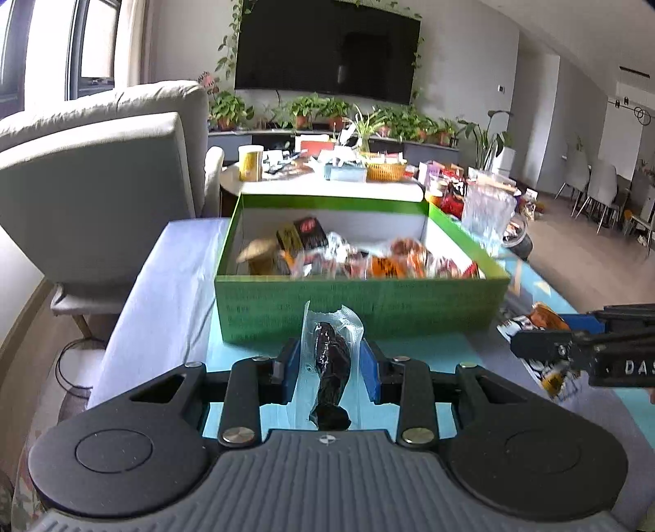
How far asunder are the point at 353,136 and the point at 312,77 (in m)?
1.365

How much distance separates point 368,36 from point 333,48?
0.343 meters

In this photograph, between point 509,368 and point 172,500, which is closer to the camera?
point 172,500

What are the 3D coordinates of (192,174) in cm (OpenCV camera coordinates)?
(-31.6, -23.4, 64.6)

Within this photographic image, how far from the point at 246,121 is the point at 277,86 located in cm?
40.2

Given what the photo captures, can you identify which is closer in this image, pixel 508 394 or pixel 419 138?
pixel 508 394

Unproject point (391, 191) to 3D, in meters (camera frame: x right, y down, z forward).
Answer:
(0.221, -0.285, 1.018)

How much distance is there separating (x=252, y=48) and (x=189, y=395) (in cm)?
270.8

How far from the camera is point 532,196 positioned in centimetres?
258.9

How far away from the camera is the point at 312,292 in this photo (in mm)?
241

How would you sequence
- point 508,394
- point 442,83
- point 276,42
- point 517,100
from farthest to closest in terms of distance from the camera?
point 517,100
point 442,83
point 276,42
point 508,394

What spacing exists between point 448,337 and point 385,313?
8.1cm

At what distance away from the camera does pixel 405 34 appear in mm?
2106

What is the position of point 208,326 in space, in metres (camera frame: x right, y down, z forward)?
(-0.111, 0.049, 0.271)

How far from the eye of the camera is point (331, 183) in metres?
1.017

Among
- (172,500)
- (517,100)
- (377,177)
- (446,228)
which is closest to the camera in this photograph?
(172,500)

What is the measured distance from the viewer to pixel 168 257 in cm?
36.5

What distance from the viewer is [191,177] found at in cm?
64.9

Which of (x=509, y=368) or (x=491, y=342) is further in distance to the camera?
(x=491, y=342)

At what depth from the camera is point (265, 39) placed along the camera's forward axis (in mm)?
1925

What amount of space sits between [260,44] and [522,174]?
12.538ft

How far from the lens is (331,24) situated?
1.954 m

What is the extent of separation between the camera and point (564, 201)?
3662 mm
